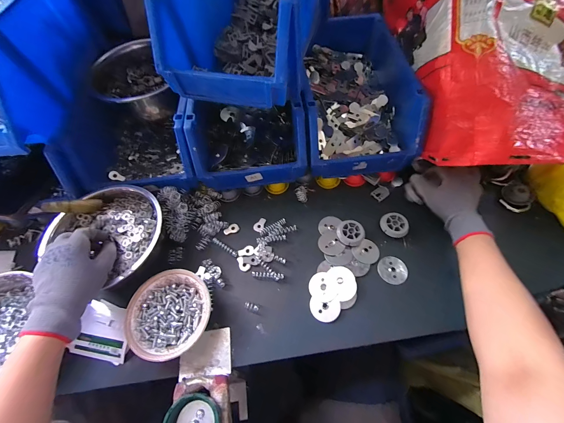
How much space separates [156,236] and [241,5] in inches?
18.85

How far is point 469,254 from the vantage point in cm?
34.8

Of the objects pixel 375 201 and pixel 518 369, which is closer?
pixel 518 369

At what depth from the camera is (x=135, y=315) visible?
0.372 metres

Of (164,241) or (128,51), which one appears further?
(128,51)

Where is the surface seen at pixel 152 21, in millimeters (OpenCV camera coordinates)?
(-175, -257, 338)

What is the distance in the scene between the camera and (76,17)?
0.468 metres

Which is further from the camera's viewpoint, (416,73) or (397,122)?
(397,122)

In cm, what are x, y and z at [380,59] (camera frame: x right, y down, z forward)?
(21.8, -33.5, 55.2)

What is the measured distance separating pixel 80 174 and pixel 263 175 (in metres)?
0.323

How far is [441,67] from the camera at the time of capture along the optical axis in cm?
39.0

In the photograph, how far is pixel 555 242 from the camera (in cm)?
41.9

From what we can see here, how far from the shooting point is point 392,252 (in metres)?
0.435

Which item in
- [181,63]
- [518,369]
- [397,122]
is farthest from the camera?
[397,122]

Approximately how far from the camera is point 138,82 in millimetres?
503

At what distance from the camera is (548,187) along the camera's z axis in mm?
434

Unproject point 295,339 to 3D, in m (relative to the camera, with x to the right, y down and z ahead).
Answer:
(0.020, 0.193, 0.379)

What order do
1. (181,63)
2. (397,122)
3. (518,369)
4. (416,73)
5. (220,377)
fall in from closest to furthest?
(518,369)
(220,377)
(181,63)
(416,73)
(397,122)

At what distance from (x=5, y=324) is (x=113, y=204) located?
23.5 centimetres

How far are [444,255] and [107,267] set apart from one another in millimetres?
529

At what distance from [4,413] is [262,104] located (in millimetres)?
462

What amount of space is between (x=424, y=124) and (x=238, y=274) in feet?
1.325

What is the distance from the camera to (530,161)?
0.357m
